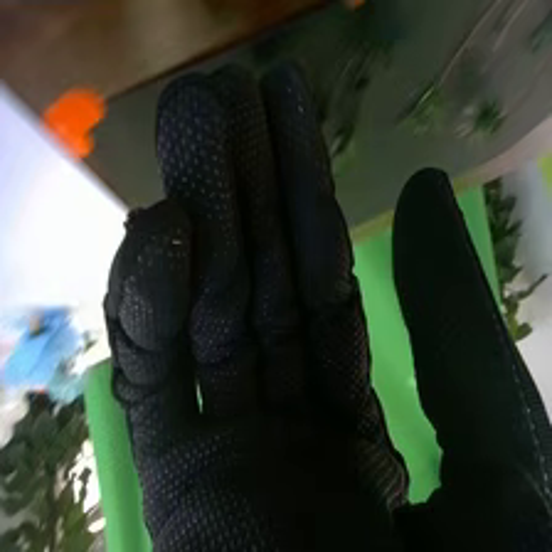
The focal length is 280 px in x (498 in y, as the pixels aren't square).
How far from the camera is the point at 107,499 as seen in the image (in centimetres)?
126.9

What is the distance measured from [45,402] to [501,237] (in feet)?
13.931

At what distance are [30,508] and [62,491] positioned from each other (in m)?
0.213

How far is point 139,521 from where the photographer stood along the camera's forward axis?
128.2cm

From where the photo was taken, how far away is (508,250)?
8.483 ft

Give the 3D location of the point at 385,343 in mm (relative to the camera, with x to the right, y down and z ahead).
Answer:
(507, 186, 1318)

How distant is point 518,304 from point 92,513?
4.151 meters

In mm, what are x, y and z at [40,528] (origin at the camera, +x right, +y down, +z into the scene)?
(-2006, 1208, 2332)

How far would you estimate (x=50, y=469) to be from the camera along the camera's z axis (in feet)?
7.948

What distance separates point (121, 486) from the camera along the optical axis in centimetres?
127.6

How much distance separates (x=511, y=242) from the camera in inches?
101.51

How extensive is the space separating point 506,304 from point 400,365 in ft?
6.688

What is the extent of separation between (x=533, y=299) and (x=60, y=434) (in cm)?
436.2

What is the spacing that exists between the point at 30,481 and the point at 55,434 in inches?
9.50

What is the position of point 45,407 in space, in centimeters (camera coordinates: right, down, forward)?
(-205.7, 66.5, 243.4)

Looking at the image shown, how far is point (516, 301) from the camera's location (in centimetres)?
256.8

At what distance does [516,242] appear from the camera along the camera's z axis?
101.01 inches

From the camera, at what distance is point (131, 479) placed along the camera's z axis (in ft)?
4.233
